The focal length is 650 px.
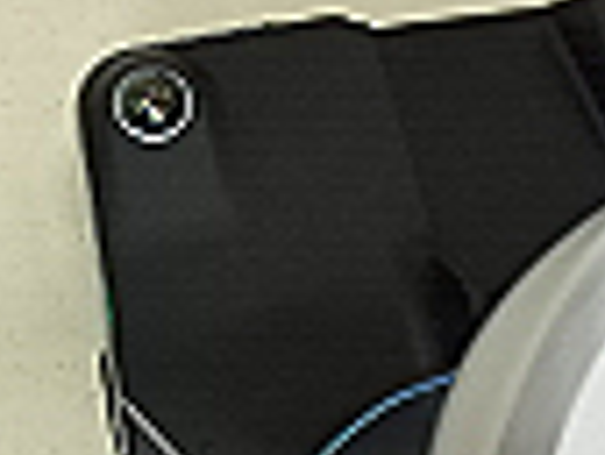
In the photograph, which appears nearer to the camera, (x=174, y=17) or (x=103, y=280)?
(x=103, y=280)

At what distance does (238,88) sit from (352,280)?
16.3 centimetres

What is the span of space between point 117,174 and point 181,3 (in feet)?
1.353

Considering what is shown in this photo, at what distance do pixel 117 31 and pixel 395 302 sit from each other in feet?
1.703

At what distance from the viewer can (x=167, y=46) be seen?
0.475 meters

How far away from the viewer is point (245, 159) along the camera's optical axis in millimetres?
455

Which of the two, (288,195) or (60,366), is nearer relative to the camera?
(288,195)

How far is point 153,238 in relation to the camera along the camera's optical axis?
0.434 metres

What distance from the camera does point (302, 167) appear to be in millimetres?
457

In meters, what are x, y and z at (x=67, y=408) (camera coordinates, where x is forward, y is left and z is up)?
(0.687, 0.247, -0.191)

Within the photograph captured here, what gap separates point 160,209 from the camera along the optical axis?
440 mm

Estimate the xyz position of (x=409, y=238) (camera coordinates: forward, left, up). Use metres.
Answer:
(0.443, -0.074, -0.007)

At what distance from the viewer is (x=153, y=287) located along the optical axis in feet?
1.393

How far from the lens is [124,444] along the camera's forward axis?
1.307 ft

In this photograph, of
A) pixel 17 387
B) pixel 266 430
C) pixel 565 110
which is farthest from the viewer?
pixel 17 387

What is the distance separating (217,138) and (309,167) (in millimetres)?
68

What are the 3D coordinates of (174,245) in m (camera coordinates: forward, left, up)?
(0.434, 0.085, -0.012)

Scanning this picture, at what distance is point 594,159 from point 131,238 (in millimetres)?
367

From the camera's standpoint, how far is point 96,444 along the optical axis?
27.00 inches

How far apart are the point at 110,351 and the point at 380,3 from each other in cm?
59.0

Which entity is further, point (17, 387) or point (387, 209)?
point (17, 387)

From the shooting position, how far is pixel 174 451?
0.388 meters

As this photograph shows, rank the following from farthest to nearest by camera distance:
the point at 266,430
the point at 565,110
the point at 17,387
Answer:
the point at 17,387, the point at 565,110, the point at 266,430
